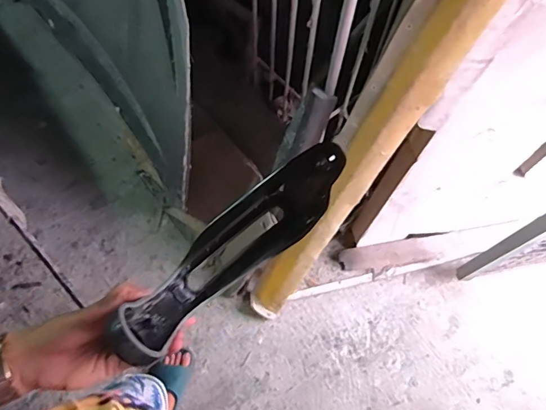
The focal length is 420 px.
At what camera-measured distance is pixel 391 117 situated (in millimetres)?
836

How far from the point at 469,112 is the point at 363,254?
0.689 metres

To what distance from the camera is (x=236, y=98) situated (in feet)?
4.267

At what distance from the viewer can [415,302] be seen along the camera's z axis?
4.831 feet

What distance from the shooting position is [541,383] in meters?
1.339

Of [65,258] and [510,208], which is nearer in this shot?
[510,208]

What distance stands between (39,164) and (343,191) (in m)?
1.358

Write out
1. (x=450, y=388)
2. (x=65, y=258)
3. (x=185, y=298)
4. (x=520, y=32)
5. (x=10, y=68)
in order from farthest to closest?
(x=10, y=68) → (x=65, y=258) → (x=450, y=388) → (x=520, y=32) → (x=185, y=298)

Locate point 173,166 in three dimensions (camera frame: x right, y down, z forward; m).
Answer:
(-0.370, -0.141, 1.559)

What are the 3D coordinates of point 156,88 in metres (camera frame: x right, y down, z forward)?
(-0.395, -0.395, 1.429)

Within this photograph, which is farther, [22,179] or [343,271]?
[22,179]

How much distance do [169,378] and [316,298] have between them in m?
0.549

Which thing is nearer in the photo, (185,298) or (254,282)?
(185,298)

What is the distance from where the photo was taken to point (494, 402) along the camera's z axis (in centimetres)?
133.3

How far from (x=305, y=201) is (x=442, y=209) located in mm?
1027

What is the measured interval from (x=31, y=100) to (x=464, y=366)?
80.20 inches

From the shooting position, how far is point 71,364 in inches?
15.10

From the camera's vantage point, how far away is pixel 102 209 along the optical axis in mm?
1634

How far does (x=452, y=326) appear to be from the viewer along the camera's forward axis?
142.8cm

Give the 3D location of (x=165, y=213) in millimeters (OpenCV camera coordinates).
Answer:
(-407, 31, 1588)

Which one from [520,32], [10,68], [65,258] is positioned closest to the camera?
[520,32]

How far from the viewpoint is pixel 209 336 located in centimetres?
144.3

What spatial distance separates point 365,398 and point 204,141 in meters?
0.983
